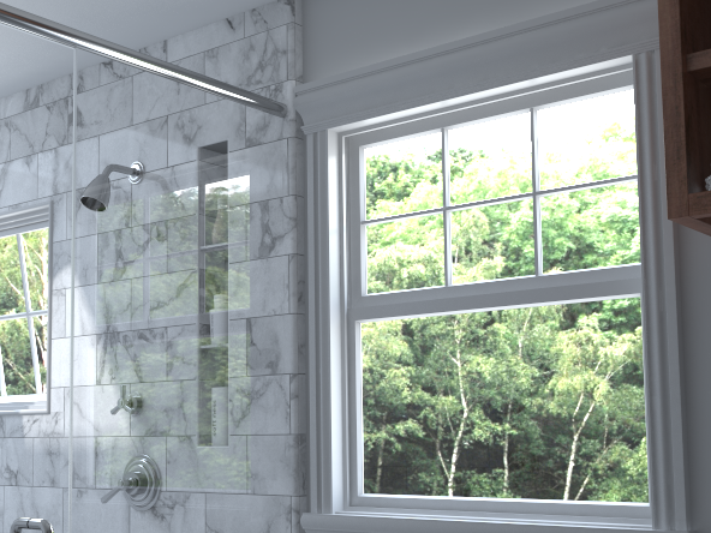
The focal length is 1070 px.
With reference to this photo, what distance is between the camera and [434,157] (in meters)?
16.3

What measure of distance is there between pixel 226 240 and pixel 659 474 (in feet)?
14.6

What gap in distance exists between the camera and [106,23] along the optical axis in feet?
10.3

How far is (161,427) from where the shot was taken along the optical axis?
5.50 m

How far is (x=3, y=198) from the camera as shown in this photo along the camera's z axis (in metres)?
6.28

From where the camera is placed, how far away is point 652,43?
2.35m

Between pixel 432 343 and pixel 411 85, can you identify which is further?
pixel 432 343

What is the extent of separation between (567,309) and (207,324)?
9.67m

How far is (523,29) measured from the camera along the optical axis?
8.29ft

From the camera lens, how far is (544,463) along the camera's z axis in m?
14.3

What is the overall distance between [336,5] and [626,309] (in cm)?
1236

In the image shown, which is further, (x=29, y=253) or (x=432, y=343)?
(x=432, y=343)

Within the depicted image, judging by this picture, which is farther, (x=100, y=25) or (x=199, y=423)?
(x=199, y=423)

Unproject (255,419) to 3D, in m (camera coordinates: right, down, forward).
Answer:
(-0.55, 0.84, 5.76)

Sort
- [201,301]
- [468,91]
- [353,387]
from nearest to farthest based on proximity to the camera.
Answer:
[468,91]
[353,387]
[201,301]

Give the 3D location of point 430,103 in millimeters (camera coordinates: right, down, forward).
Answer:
(184, -402, 2683)

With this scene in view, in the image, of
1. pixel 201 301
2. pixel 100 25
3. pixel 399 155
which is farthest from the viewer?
pixel 399 155

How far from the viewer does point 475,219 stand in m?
15.8

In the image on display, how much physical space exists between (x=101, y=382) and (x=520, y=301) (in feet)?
11.7

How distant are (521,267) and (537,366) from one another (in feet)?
4.93

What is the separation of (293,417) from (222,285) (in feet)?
11.7

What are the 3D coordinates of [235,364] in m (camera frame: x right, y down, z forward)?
(-0.67, 0.55, 5.91)

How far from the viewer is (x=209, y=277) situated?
623cm
